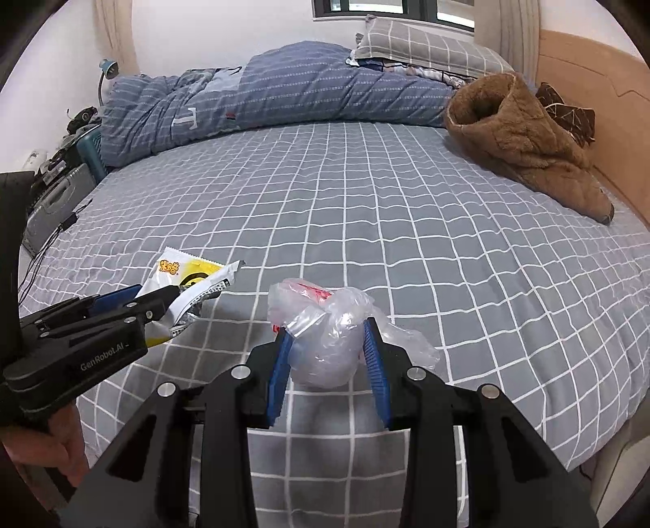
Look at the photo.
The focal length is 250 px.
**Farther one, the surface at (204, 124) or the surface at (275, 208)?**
The surface at (204, 124)

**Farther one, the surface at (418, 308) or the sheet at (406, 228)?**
The sheet at (406, 228)

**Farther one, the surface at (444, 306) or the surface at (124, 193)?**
The surface at (124, 193)

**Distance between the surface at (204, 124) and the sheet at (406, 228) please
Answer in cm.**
82 centimeters

